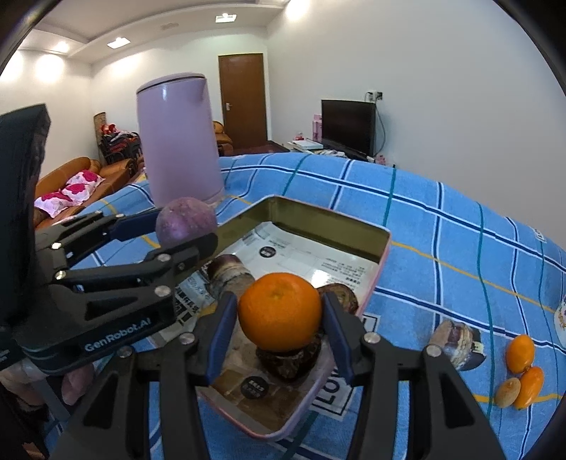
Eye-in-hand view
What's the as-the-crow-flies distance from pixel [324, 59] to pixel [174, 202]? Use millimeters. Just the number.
2613
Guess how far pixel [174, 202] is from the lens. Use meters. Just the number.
0.147
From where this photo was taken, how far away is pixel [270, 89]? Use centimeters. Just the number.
343.4
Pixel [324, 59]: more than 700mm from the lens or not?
yes
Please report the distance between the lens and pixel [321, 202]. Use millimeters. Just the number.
308
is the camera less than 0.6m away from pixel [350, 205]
yes
